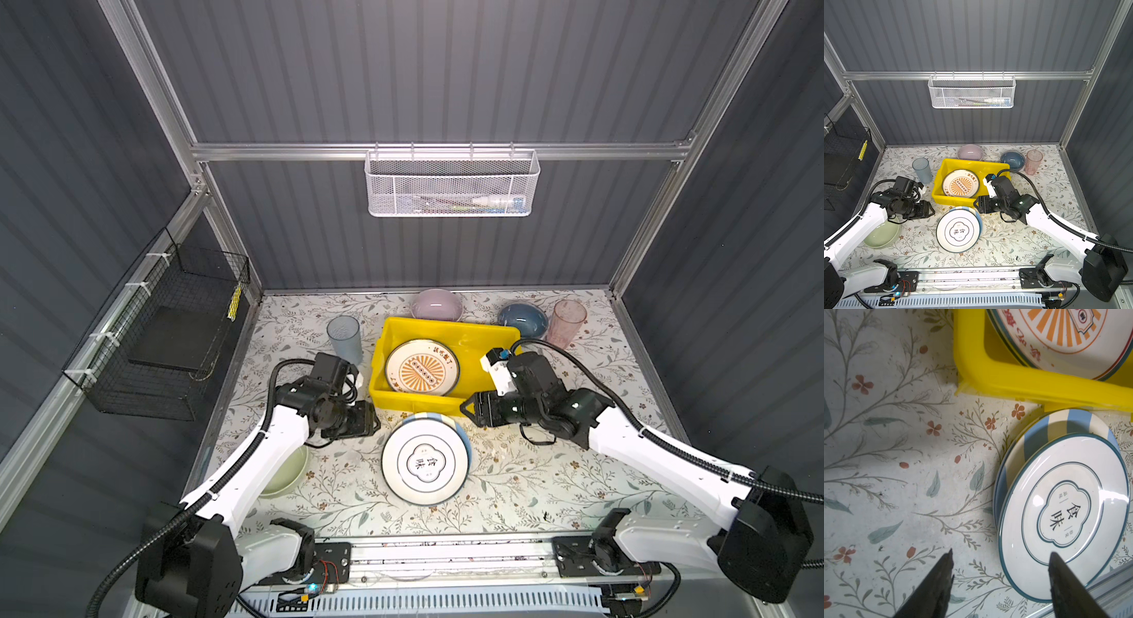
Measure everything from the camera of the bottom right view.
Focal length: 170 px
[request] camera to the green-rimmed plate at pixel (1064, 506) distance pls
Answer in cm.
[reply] That's 21.3 cm.
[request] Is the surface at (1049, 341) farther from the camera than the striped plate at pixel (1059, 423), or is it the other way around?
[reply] I'd go with the striped plate at pixel (1059, 423).
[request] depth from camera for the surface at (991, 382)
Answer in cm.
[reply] I'd say 8.4 cm.
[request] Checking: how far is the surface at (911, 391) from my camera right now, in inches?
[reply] 6.5 in, roughly.
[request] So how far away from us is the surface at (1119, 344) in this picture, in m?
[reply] The depth is 0.176 m.
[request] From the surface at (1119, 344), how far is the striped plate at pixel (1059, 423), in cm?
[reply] Straight line: 10.3 cm.
